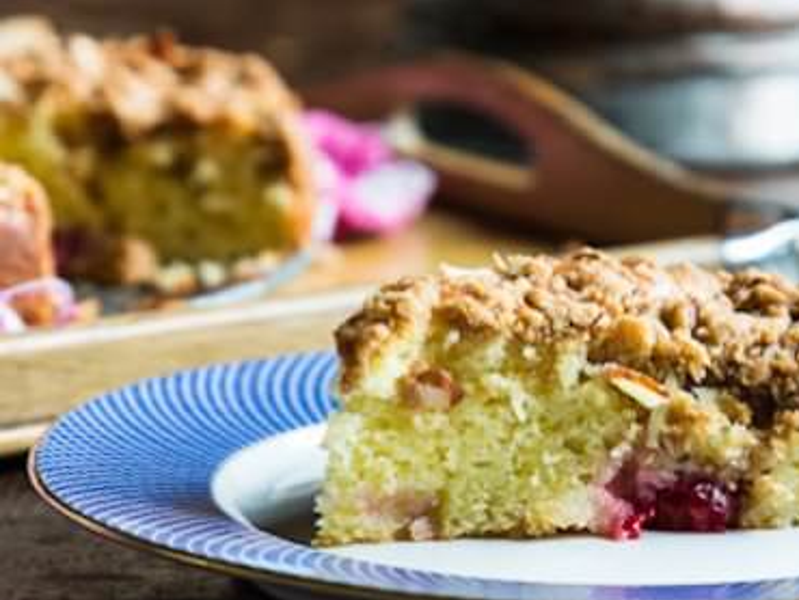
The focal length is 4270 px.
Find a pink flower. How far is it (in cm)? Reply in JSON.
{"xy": [366, 178], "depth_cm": 111.3}
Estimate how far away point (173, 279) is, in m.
1.054
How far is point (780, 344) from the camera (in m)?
0.812
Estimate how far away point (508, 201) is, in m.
1.132
